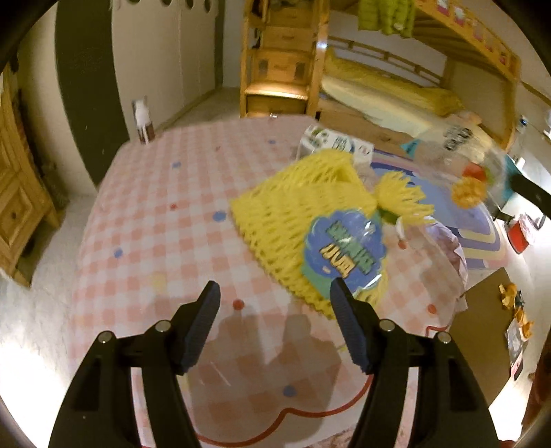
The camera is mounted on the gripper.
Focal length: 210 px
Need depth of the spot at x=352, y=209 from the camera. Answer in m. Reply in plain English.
It's about 0.155 m away.

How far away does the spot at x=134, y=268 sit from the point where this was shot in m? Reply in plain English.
Depth: 0.172 m.

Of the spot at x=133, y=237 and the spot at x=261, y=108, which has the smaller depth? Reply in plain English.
The spot at x=133, y=237 is in front.

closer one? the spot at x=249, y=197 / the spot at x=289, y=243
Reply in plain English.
the spot at x=289, y=243

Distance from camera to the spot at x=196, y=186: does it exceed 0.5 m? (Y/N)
N

